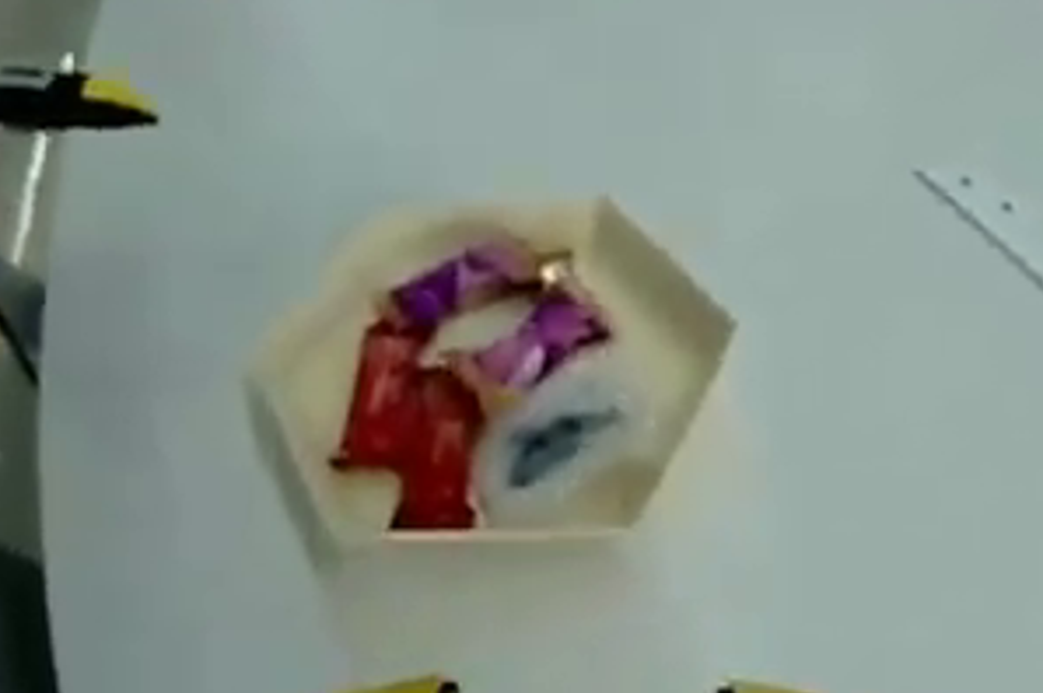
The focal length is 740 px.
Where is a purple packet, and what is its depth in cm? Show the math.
Location: (491, 271)
Edges: (390, 317), (534, 252)
Span in pixels = sqrt((534 - 390)^2 + (317 - 252)^2) = 158 px
Actual span ≈ 8.0 cm
Distance from the camera = focal length * actual span / span in pixels = 740 * 8.0 / 158 = 37.5 cm
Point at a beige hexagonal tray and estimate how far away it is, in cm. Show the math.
Location: (670, 327)
Edges: (250, 389), (721, 359)
Span in pixels = sqrt((721 - 250)^2 + (389 - 359)^2) = 472 px
Actual span ≈ 21.9 cm
Distance from the camera = focal length * actual span / span in pixels = 740 * 21.9 / 472 = 34.3 cm
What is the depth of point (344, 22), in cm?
62.5
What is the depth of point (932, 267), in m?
0.412
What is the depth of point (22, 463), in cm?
31.9
